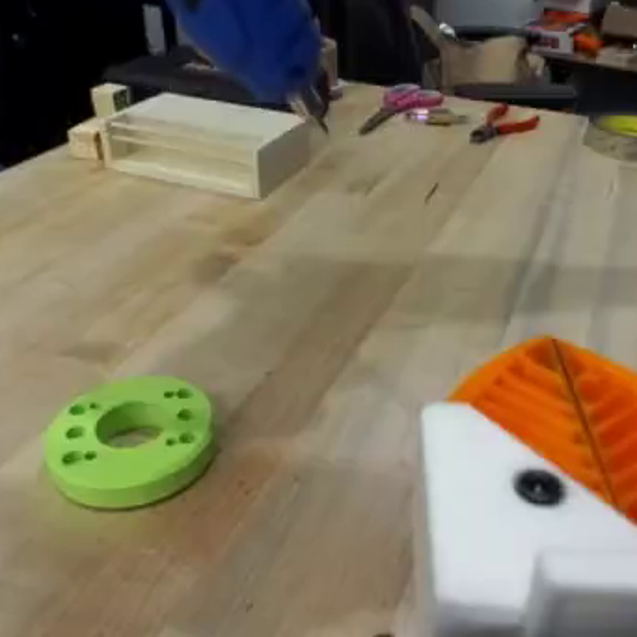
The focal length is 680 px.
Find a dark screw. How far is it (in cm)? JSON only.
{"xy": [537, 485], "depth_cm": 11.7}
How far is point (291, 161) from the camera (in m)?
0.709
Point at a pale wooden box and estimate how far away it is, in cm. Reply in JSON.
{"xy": [231, 149], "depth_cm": 65.8}
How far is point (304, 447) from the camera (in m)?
0.388
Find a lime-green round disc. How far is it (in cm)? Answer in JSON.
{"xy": [110, 477], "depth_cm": 33.8}
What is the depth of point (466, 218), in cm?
64.8
